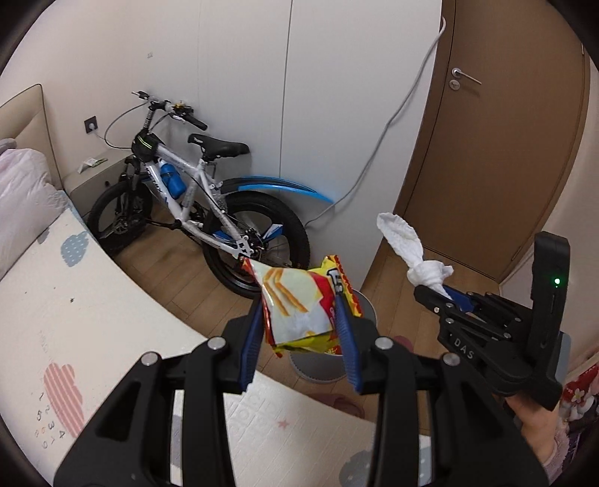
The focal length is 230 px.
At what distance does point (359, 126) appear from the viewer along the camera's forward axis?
55.0 centimetres

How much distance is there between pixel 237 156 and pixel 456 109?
1.003 m

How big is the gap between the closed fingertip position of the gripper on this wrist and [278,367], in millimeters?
722

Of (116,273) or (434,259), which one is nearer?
(116,273)

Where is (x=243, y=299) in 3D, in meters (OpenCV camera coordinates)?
(-0.242, 0.237, 0.927)

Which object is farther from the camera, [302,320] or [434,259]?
[434,259]

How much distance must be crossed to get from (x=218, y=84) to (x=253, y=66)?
0.554 feet

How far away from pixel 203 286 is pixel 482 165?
146.1 cm

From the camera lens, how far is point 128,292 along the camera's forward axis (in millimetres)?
315

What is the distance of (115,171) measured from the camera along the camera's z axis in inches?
33.28

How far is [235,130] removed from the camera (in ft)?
2.411

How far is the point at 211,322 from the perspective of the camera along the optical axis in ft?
2.716

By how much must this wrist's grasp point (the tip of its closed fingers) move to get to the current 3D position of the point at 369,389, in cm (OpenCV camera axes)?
(2.3, 1.4, -6.7)

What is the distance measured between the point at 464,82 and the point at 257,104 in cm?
91.7

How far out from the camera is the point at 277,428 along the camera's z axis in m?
0.201

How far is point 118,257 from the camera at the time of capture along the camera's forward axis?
3.259 feet

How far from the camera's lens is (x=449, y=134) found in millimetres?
836

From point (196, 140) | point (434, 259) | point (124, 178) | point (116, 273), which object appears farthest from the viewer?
point (434, 259)

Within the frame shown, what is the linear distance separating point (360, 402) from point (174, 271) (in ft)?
3.223

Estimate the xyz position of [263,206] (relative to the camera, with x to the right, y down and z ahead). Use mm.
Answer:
(-125, -124, 760)

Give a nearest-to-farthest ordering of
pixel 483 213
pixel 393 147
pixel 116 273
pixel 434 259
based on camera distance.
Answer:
pixel 116 273
pixel 393 147
pixel 483 213
pixel 434 259

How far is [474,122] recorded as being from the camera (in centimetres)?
73.1

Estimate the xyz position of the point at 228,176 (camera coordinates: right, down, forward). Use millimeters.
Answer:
(-296, -274, 884)

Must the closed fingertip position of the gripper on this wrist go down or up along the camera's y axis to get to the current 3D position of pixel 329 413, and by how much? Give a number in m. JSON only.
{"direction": "down", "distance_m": 0.166}

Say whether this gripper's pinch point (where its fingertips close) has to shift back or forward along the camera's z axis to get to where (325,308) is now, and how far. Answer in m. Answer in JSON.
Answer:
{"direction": "back", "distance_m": 0.019}

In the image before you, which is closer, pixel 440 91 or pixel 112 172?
pixel 440 91

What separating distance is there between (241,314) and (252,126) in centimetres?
70.8
